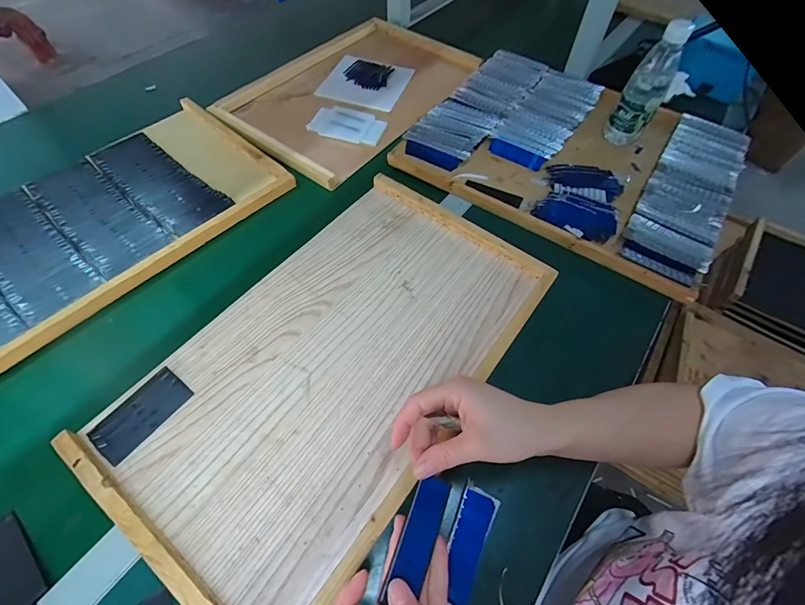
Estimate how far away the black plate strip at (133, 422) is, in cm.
39.6
